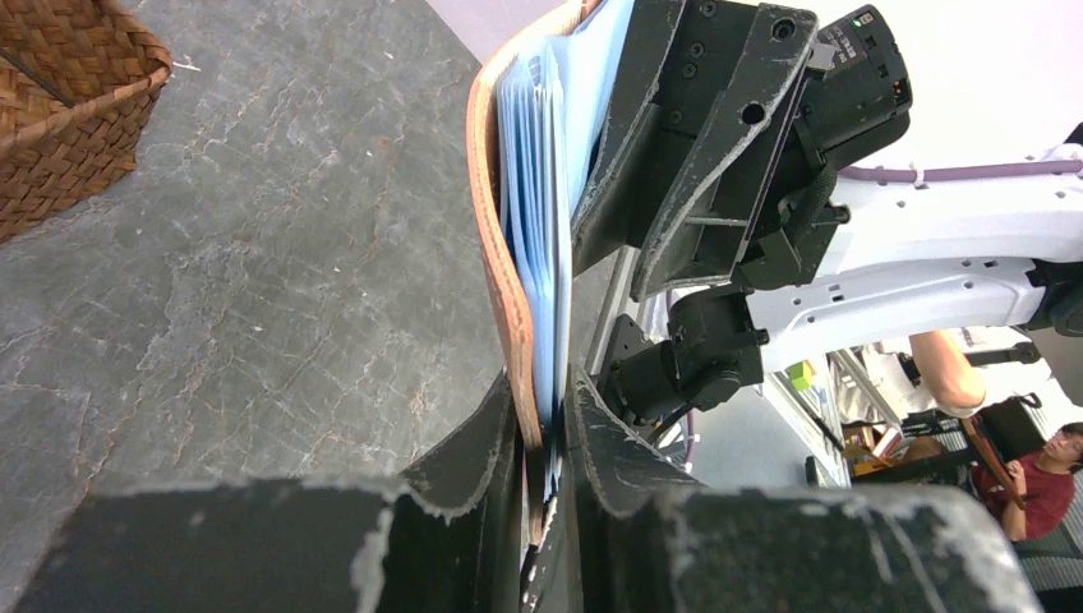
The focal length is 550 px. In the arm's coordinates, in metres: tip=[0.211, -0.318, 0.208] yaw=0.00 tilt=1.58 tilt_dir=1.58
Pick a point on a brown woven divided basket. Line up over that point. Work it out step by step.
Brown woven divided basket: pixel (84, 60)
Going straight down, the gripper lands at: (264, 549)
Gap right in the image ≈ -0.165 m
Gap up in the image ≈ 0.182 m
Image right, in the arm's axes = (cos(yaw), sin(yaw)) = (cos(0.00), sin(0.00)) = (1.000, 0.000)
Image up, in the arm's axes = (-sin(yaw), cos(yaw)) = (0.000, 1.000)
Move = gap right · image right + gap up · image up = -0.165 · (1.000, 0.000) + 0.182 · (0.000, 1.000) = (-0.165, 0.182) m
Target = tip + move = (0.211, -0.318) + (-0.165, 0.182) = (0.046, -0.136) m
Length of the move = √((-0.165)² + 0.182²) = 0.246 m
Lined up before the move (within 0.02 m)? 0.246 ≥ 0.02, so no
